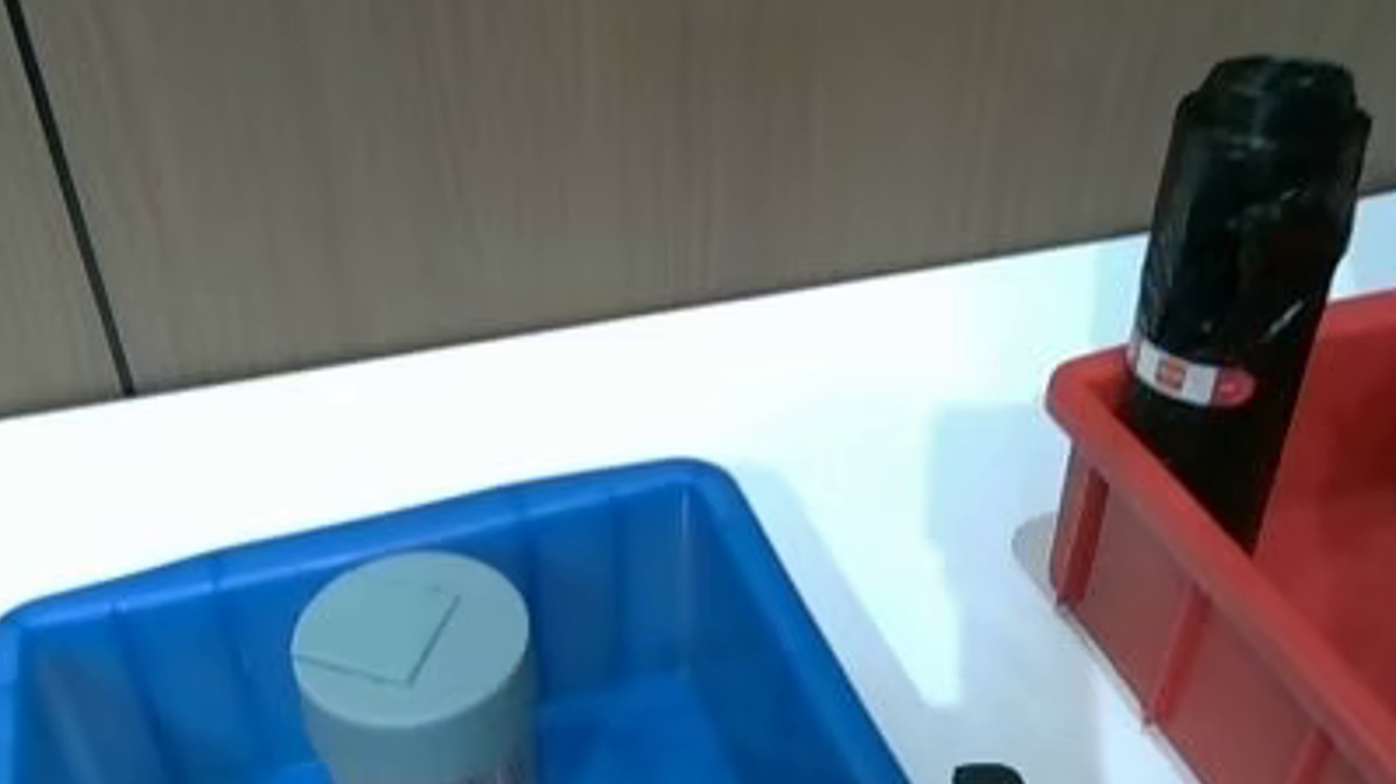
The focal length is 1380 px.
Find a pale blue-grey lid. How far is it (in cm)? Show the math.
Location: (411, 652)
Edges: (303, 694), (529, 649)
Apparent span = sqrt((529 - 303)^2 + (694 - 649)^2) = 230 px
Real span ≈ 4.5 cm
Depth = focal length * real span / apparent span = 1380 * 4.5 / 230 = 27.0 cm
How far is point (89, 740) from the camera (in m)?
0.320
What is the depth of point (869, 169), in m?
0.525
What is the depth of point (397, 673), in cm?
27.1
